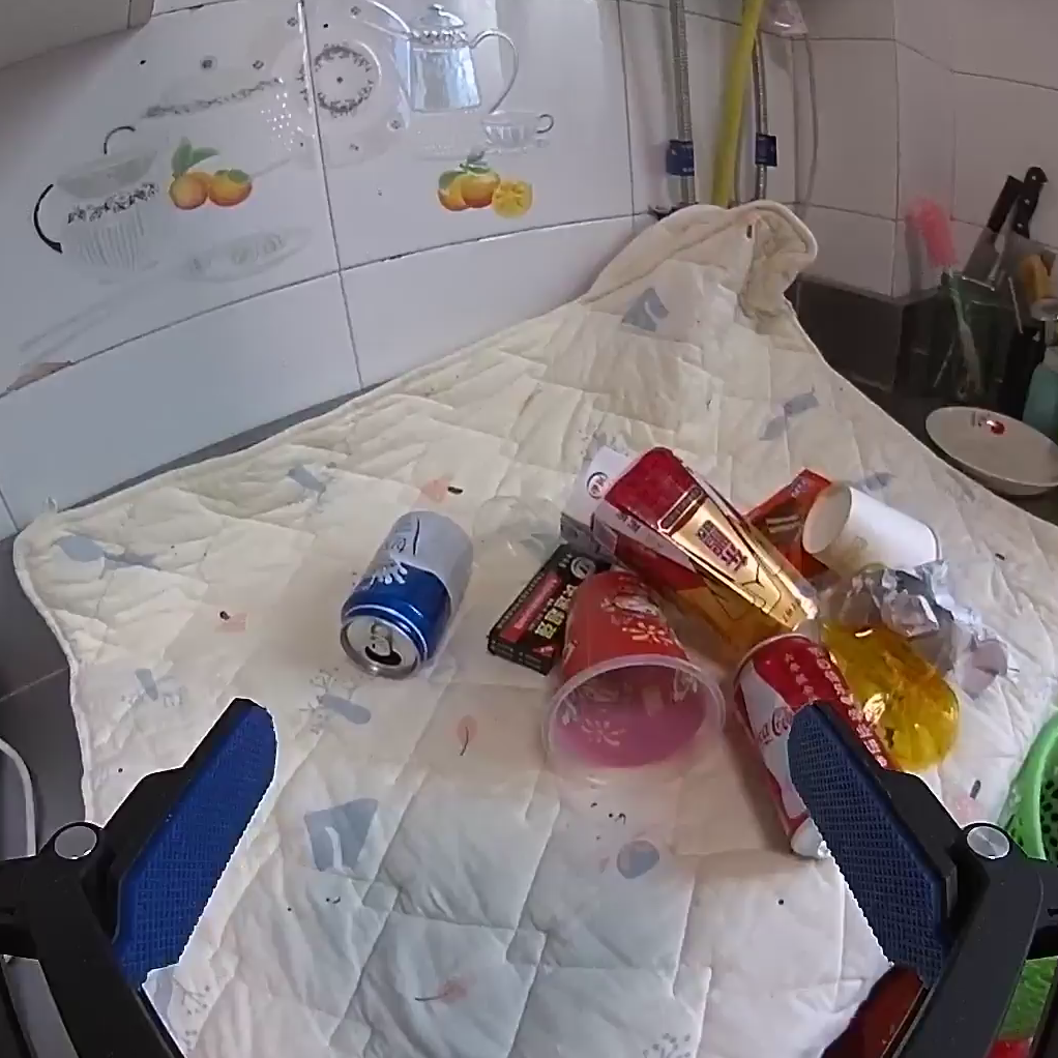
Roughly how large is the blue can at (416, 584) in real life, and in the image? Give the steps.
Real size ≈ 12.0 cm
Endpoints: (363, 669), (456, 523)
Size in pixels = √((456 - 363)² + (669 - 523)²) = 173 px
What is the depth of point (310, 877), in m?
0.280
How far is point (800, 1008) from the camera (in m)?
0.206
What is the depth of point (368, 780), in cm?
33.5
